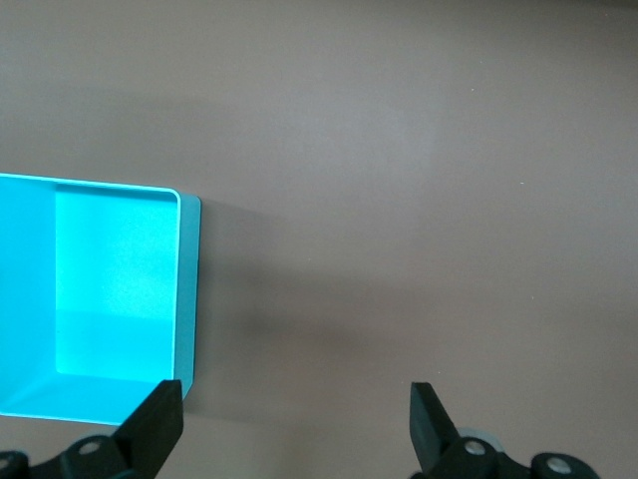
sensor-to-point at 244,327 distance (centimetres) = 60.0
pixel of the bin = 185,299
